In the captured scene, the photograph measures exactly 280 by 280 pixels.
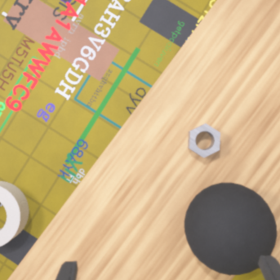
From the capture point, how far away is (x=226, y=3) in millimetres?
274

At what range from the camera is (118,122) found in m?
0.28

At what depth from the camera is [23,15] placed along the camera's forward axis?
280mm

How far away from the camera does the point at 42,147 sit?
280 millimetres

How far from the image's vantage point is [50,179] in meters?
0.28

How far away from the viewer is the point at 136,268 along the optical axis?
278mm

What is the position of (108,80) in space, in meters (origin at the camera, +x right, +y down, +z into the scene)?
(-0.029, -0.055, 0.278)

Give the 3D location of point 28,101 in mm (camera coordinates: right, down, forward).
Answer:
(-103, -36, 281)

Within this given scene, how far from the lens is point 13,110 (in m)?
0.28

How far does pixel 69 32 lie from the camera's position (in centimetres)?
27.9

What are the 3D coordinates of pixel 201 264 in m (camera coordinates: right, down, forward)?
(0.055, 0.111, 0.276)

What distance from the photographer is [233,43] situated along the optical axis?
27.4 centimetres

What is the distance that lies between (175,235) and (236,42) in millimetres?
183
